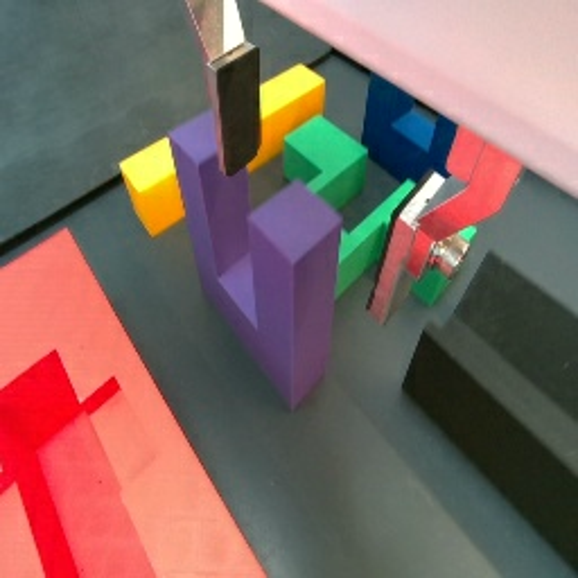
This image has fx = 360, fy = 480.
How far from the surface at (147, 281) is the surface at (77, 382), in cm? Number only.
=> 11.0
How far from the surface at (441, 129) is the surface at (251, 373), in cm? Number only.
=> 20.0
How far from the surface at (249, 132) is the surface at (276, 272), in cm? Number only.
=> 6.1
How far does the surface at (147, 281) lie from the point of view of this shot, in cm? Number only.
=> 27.1
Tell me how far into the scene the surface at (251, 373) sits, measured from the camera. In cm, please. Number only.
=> 23.1
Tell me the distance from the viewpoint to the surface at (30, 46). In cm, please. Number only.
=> 28.8
